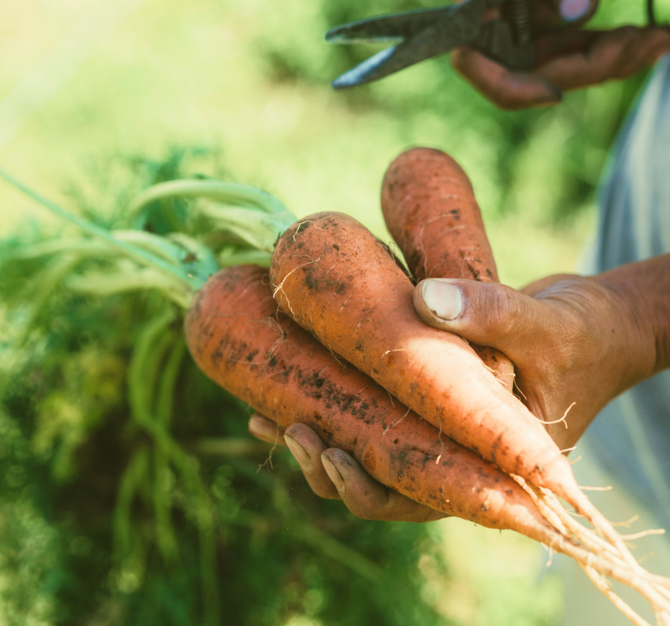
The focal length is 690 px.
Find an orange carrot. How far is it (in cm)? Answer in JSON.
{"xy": [356, 414], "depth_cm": 28.0}
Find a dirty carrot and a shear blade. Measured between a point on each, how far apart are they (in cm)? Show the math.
Dirty carrot: at (414, 350), depth ≈ 26.6 cm
Shear blade: at (387, 26), depth ≈ 34.3 cm
Offset across the image ≈ 15.6 cm
Depth offset = 34.3 - 26.6 = 7.7 cm
Distance = sqrt(offset across the image^2 + depth offset^2) = sqrt(15.6^2 + 7.7^2) = 17.4 cm
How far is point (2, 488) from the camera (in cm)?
44.1
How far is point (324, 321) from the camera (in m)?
0.284
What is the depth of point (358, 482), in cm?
27.1
